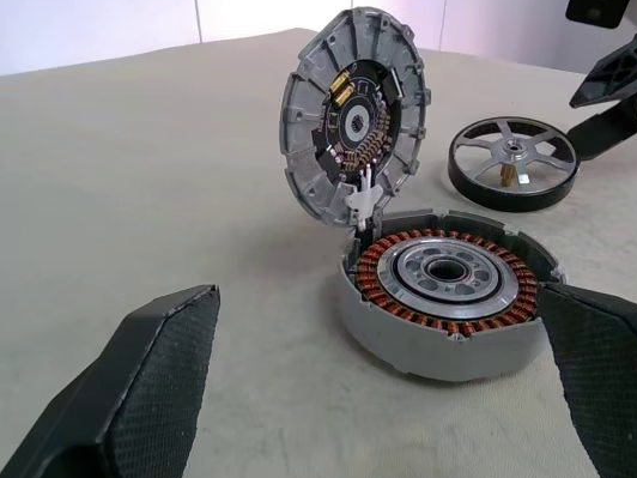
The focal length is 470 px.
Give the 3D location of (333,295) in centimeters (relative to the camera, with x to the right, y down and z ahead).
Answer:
(0.6, 2.4, 19.7)

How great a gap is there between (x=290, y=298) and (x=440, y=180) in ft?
0.498

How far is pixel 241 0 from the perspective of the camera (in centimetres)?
76.6

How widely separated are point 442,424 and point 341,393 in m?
0.033

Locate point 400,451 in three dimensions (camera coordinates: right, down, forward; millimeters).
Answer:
(24, 63, 136)

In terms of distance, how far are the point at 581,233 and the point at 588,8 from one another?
14.6 cm

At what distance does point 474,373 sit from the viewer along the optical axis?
0.153m

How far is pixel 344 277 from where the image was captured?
17.3 centimetres

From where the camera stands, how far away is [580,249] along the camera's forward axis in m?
0.231

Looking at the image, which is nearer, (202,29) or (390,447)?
(390,447)

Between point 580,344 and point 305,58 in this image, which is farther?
point 305,58

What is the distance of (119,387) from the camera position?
0.061m

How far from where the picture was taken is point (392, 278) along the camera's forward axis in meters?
0.181

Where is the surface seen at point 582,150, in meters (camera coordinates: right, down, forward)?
(0.175, -0.059, 0.309)

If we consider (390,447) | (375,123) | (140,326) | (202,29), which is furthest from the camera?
(202,29)

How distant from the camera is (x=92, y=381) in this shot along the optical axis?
63mm

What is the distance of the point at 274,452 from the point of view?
13.7 centimetres

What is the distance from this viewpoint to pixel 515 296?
0.170 meters

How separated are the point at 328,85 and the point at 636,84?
0.208 m

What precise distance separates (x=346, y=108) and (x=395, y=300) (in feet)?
0.247

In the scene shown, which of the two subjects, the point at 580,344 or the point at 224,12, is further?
the point at 224,12

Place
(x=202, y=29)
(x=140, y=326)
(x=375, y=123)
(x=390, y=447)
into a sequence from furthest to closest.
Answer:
(x=202, y=29), (x=375, y=123), (x=390, y=447), (x=140, y=326)

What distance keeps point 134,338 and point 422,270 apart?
13.3cm
